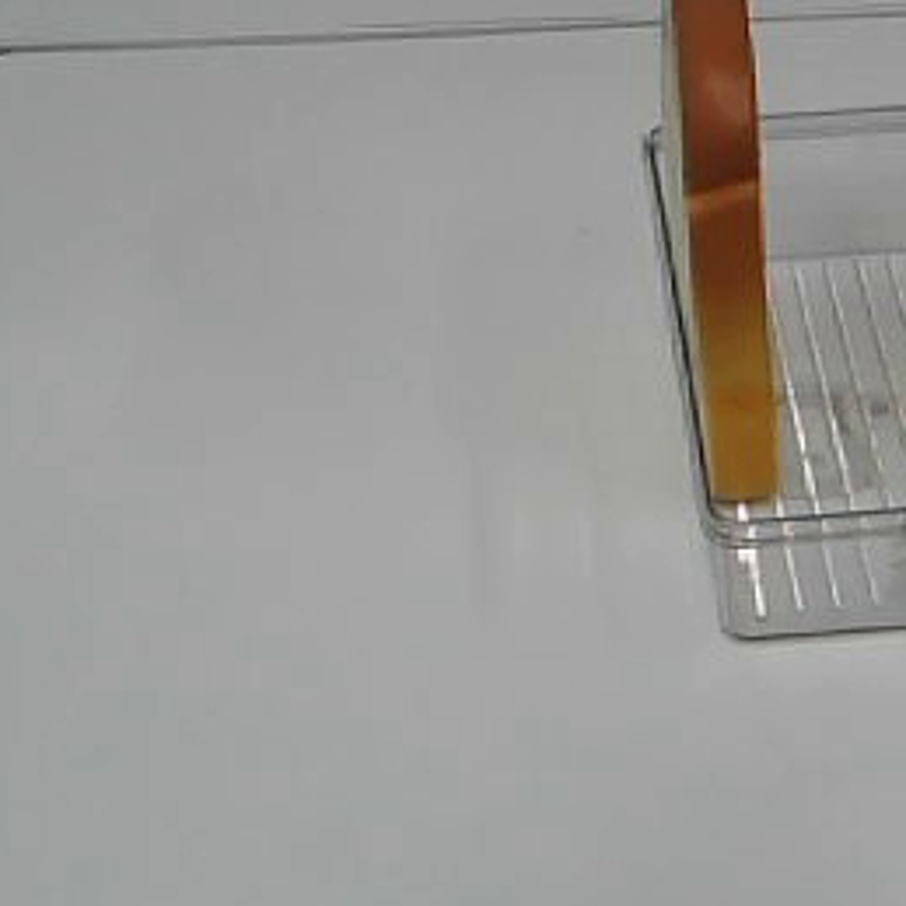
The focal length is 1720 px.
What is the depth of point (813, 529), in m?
0.460
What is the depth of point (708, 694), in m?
0.469
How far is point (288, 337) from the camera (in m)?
0.570
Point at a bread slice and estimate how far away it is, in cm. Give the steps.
Pixel: (718, 222)
Opposite edges: (671, 226), (762, 219)
Span in the image = √((762 − 671)² + (226 − 219)²) = 91 px
Actual span ≈ 2.4 cm
Distance = focal length × actual span / span in the image = 1720 × 2.4 / 91 = 45.4 cm
